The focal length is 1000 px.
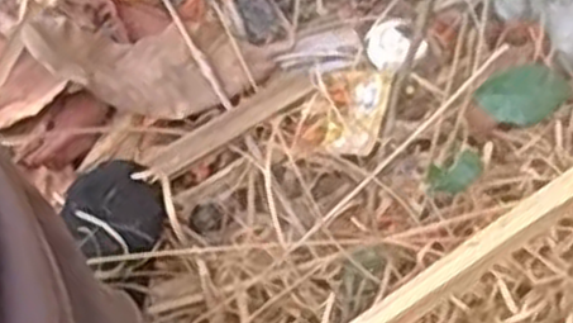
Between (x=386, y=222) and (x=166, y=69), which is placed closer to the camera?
(x=386, y=222)

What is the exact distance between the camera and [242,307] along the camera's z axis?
0.82m

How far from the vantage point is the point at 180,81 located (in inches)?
37.52

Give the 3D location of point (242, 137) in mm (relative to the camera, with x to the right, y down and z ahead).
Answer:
(-42, -23, 934)

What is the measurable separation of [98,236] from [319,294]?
7.58 inches

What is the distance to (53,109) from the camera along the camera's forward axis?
0.93m

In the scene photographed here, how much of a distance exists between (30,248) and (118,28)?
558 millimetres

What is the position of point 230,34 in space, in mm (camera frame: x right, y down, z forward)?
(-56, -127, 997)

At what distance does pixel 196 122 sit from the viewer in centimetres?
94.5

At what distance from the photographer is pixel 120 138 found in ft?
3.04

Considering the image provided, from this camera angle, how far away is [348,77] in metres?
0.97

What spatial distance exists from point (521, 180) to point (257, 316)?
0.817ft

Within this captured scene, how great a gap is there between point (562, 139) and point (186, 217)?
0.34 metres

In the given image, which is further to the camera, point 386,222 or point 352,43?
point 352,43

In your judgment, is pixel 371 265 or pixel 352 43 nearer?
pixel 371 265

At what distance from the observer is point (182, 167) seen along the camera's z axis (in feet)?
3.01

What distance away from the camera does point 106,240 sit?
0.84 metres

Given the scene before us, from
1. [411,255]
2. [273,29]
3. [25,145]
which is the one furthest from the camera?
[273,29]

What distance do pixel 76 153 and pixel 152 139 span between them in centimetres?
7.3

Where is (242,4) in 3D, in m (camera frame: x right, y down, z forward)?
(-0.046, -0.163, 1.037)

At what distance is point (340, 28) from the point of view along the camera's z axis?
1.04 m

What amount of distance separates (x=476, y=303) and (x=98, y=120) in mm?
392

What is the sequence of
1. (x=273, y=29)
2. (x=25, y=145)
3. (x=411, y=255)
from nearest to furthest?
(x=411, y=255) < (x=25, y=145) < (x=273, y=29)
